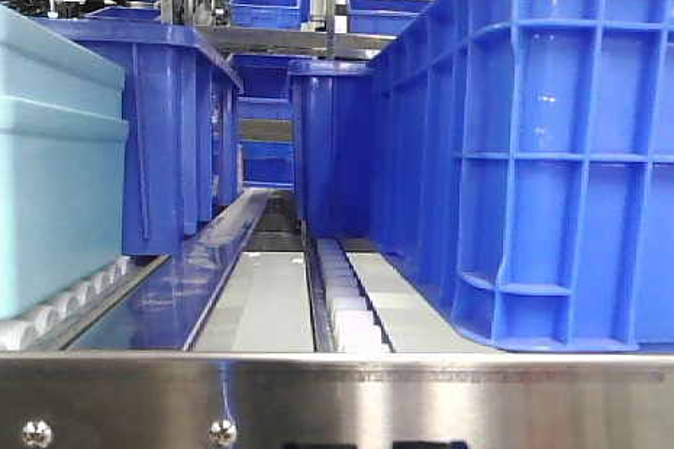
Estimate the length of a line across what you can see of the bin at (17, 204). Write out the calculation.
Actual span ≈ 13.4 cm
Edges: (17, 13), (17, 315)
Span in the image = 315 - 13 = 302 px
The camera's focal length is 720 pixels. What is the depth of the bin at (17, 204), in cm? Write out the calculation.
Depth = focal length * actual span / span in the image = 720 * 13.4 / 302 = 31.9 cm
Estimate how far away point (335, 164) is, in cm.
71.7
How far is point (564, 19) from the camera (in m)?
0.276
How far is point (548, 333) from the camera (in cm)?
31.0
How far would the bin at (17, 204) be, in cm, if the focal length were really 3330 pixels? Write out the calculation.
Depth = focal length * actual span / span in the image = 3330 * 13.4 / 302 = 147.8 cm
